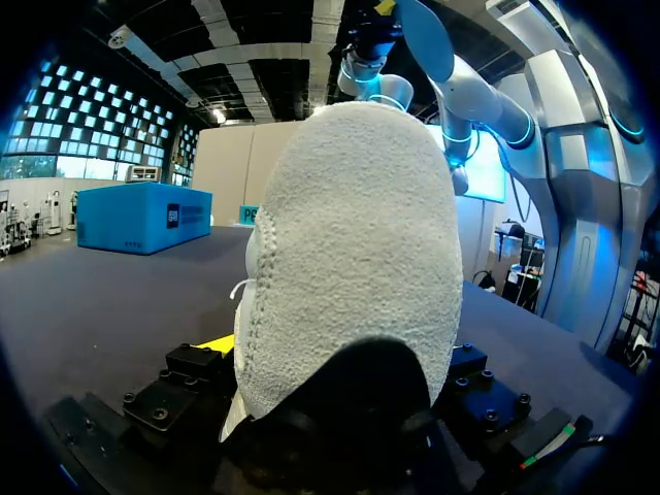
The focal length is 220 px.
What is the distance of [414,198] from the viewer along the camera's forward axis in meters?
0.06

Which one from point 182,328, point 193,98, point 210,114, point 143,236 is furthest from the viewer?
point 210,114

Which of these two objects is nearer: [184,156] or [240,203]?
[240,203]

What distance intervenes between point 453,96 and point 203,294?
1.807 ft

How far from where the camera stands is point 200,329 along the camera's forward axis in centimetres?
14.9

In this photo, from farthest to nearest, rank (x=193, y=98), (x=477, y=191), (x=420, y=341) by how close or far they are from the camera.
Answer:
(x=193, y=98)
(x=477, y=191)
(x=420, y=341)

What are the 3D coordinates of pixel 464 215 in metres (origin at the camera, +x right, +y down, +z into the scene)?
(1.598, -0.441, 2.171)

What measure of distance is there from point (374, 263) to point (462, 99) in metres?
0.48

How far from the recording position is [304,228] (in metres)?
0.06

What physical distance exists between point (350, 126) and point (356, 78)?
0.53 m

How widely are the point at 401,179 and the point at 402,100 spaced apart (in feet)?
1.70

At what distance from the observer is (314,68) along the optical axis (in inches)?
151.49

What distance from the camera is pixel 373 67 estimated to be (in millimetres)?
354

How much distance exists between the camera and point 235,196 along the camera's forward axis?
2.31 metres

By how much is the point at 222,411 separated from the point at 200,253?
404 millimetres

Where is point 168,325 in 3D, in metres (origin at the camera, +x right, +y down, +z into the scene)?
(-0.134, 0.061, 0.140)

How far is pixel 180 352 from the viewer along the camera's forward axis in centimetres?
7.5

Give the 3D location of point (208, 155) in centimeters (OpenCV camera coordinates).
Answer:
(-148.4, -121.2, 222.4)

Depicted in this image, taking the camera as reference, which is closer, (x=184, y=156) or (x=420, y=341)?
(x=420, y=341)

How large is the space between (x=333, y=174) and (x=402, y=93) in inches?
20.78

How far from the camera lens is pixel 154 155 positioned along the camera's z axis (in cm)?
472.5

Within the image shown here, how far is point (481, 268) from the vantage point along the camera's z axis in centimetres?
226.9
